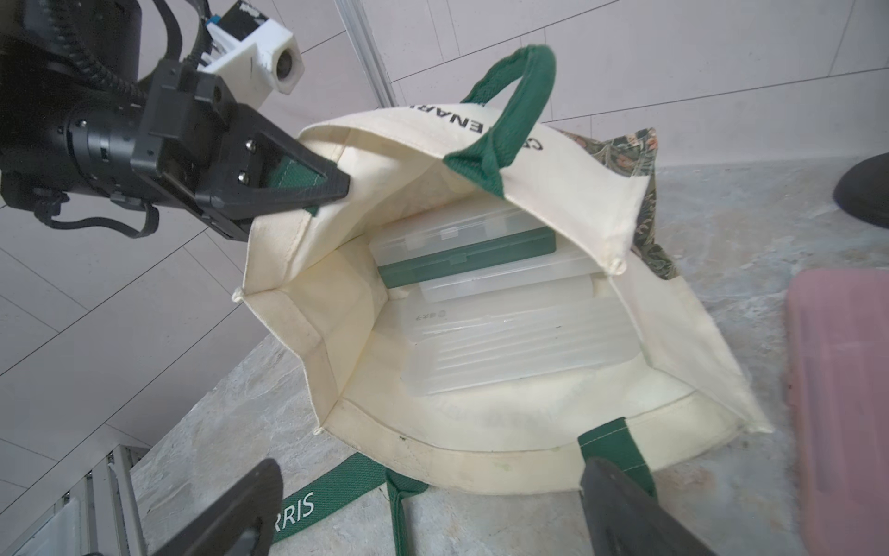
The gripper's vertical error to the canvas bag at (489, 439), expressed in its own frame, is 14cm down.
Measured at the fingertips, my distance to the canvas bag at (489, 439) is 20cm.
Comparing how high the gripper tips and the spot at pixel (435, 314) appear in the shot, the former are lower.
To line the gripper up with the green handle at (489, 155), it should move 2cm to the right and 8cm up.
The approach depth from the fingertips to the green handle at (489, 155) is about 9cm.
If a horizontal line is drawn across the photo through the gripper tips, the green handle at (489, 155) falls above it.
